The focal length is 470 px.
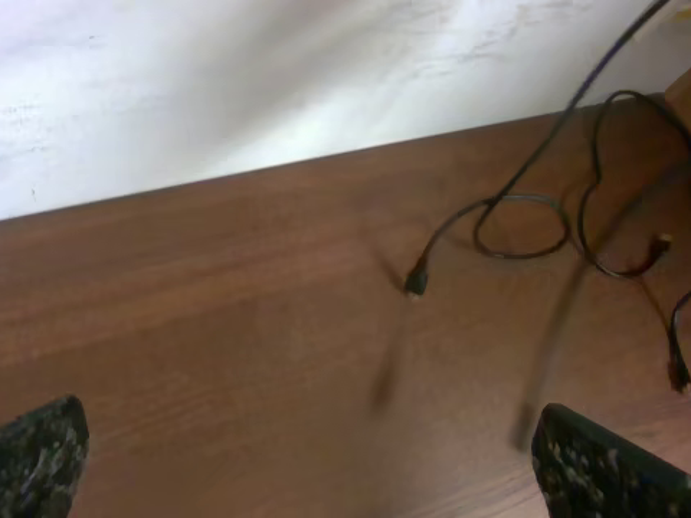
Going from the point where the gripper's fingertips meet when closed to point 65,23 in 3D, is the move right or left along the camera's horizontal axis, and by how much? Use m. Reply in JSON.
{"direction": "left", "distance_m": 0.180}

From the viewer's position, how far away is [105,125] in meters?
0.393

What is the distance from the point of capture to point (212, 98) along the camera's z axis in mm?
413

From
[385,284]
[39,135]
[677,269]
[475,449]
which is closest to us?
[39,135]

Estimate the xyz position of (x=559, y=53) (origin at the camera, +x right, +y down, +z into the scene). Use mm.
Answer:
(253, -243, 565)

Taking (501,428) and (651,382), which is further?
(651,382)

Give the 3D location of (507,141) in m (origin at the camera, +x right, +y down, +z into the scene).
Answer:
(0.223, -0.162, 0.658)

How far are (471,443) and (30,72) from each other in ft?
1.615

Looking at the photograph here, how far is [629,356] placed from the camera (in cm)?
55.3

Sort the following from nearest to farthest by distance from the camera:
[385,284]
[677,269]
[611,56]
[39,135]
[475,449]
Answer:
1. [39,135]
2. [475,449]
3. [385,284]
4. [611,56]
5. [677,269]

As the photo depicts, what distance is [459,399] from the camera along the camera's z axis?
0.483 m

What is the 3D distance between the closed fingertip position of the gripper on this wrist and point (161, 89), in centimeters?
36.6

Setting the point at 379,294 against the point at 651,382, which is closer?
the point at 379,294

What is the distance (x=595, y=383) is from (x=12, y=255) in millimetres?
623

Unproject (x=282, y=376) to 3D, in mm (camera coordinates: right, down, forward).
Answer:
(-61, 114, 450)

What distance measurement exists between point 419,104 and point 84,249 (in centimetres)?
40.0

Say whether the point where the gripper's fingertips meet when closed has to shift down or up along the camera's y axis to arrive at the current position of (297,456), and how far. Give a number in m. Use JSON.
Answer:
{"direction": "down", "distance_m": 0.146}

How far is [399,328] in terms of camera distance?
500 millimetres

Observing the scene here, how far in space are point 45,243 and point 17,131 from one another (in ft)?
0.425

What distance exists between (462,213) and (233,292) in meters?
0.295

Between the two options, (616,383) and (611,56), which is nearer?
(616,383)

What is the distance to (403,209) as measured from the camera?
22.37 inches

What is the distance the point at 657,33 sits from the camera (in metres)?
0.581

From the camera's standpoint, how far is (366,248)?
0.534 meters

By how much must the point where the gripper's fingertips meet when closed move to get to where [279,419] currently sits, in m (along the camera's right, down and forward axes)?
(-0.055, 0.116, 0.338)

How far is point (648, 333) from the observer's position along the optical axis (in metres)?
0.573

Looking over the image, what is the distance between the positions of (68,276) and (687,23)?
0.759m
